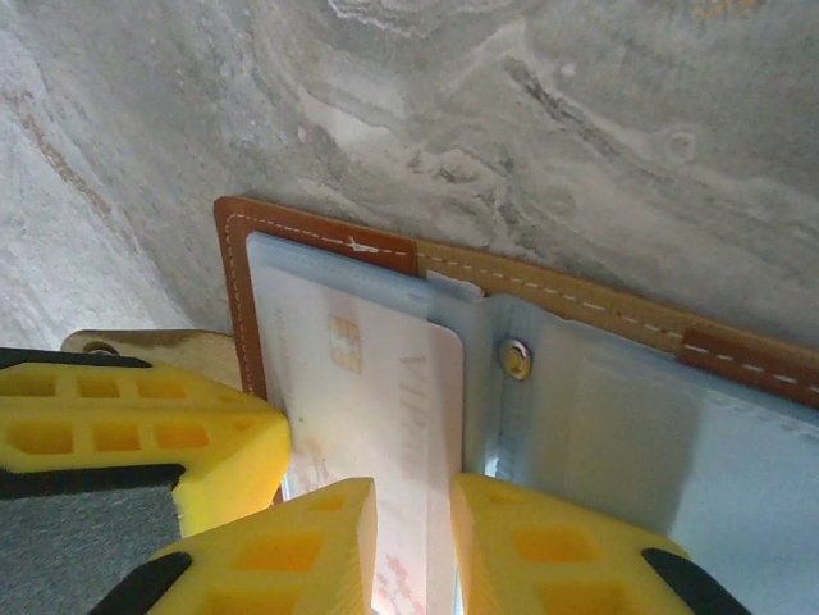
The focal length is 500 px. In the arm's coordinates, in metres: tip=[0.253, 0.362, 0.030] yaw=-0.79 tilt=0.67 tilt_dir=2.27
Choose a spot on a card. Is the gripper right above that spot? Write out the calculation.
Card: at (373, 386)
Spot straight below the gripper: (428, 486)
Offset right in the image ~ -0.013 m
Offset up in the image ~ 0.018 m
Image right, in the arm's axes = (cos(yaw), sin(yaw)) = (cos(-0.79), sin(-0.79)) = (0.704, -0.710)
Image up, in the arm's axes = (-sin(yaw), cos(yaw)) = (0.710, 0.704)
Move = offset right * image right + offset up * image up = -0.013 * (0.704, -0.710) + 0.018 * (0.710, 0.704) = (0.004, 0.022) m
Goal = tip + move = (0.253, 0.362) + (0.004, 0.022) = (0.257, 0.384) m
Distance to move = sqrt(0.004**2 + 0.022**2) = 0.022 m
Lined up (within 0.02 m)? 0.022 >= 0.02, so no
